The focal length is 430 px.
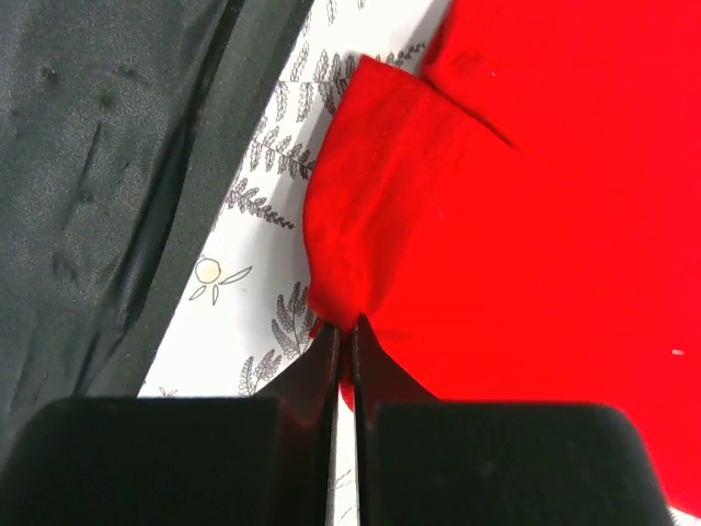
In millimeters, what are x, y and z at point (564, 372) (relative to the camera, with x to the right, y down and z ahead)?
(90, 44, 180)

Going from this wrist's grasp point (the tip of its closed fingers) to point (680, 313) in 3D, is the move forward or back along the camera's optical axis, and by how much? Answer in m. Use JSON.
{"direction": "forward", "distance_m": 0.037}

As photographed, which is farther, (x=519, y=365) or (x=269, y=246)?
(x=519, y=365)

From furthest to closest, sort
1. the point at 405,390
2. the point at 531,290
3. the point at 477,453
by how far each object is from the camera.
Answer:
the point at 531,290 > the point at 405,390 > the point at 477,453

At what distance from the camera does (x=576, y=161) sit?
15.1 cm

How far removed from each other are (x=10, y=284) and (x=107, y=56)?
0.073 meters

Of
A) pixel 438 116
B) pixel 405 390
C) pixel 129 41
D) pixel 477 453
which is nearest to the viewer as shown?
pixel 477 453

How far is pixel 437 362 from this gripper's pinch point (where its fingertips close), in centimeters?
4.0

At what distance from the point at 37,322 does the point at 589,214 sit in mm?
192

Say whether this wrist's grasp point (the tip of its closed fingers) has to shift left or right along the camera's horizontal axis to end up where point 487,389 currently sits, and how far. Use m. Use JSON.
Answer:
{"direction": "right", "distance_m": 0.057}

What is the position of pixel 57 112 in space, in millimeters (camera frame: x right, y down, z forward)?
(-79, -42, 115)

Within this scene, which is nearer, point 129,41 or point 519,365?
point 129,41

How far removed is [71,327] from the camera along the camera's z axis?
0.135 metres

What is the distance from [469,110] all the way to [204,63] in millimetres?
81

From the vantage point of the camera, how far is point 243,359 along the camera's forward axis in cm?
15.2

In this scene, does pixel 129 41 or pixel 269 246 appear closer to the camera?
pixel 129 41

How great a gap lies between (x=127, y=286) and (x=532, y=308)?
0.475ft

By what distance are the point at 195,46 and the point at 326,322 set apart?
0.285 ft

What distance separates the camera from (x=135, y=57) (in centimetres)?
11.5

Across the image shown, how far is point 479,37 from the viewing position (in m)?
0.131

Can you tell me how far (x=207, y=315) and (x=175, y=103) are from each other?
2.61 inches

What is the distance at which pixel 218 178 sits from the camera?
130mm

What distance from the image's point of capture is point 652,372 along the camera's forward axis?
0.193 meters

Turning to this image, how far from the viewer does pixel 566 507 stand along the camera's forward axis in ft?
0.096

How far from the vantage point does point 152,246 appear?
0.134 metres

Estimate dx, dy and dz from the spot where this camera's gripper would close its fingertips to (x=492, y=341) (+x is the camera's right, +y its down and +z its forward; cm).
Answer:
(5.6, 0.9, 1.7)

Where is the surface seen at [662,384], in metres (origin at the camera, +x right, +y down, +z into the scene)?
(0.144, 0.054, 0.196)
